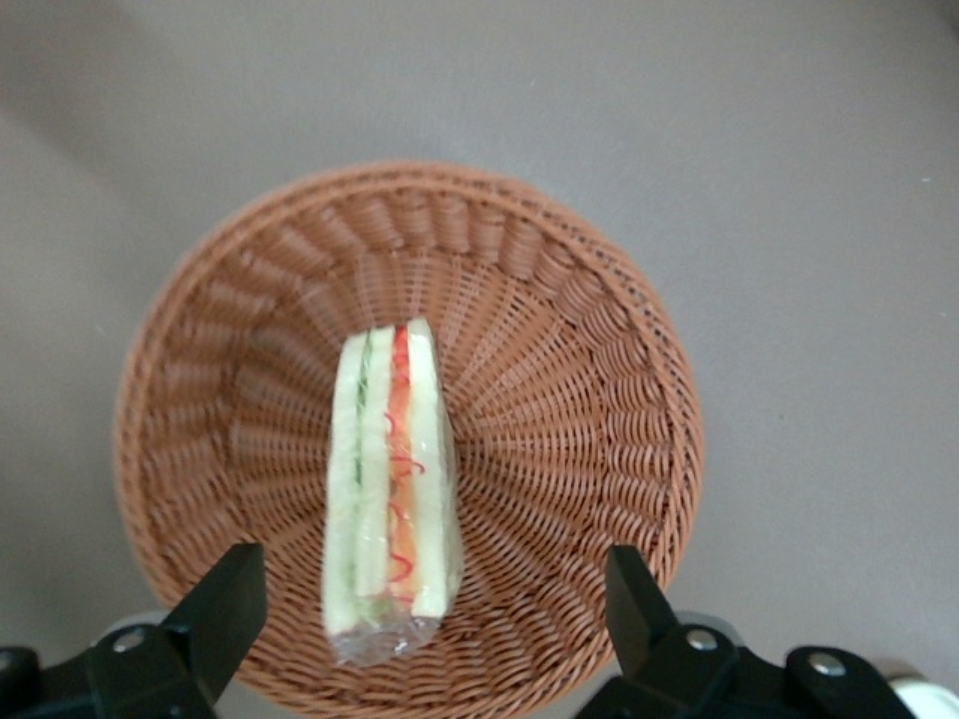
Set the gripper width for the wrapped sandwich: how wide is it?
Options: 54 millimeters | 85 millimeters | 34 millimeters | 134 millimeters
54 millimeters
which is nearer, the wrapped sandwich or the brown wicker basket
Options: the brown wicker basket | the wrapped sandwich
the wrapped sandwich
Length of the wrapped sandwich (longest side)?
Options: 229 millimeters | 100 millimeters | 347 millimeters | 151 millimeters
151 millimeters
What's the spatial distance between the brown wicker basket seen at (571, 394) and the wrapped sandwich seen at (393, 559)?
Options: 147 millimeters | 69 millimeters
147 millimeters
